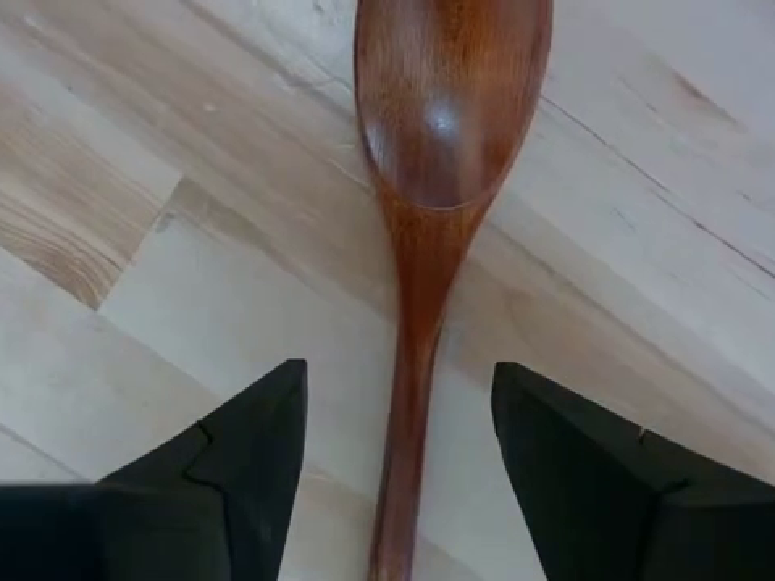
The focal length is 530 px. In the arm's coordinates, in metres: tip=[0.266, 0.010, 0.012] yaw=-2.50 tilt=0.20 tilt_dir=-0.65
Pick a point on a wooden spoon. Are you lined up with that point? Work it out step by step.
Wooden spoon: at (451, 54)
Spot straight below the gripper: (400, 349)
Gap right in the image ≈ 0.009 m
Gap up in the image ≈ 0.068 m
Image right, in the arm's axes = (cos(yaw), sin(yaw)) = (cos(-2.50), sin(-2.50)) = (-0.801, -0.598)
Image up, in the arm's axes = (-sin(yaw), cos(yaw)) = (0.598, -0.801)
Move = gap right * image right + gap up * image up = 0.009 * (-0.801, -0.598) + 0.068 * (0.598, -0.801) = (0.033, -0.060) m
New position = tip + move = (0.266, 0.010) + (0.033, -0.060) = (0.299, -0.050) m
Distance to move = sqrt(0.033^2 + (-0.060)^2) = 0.068 m
Lined up (within 0.02 m)? 0.068 >= 0.02, so no
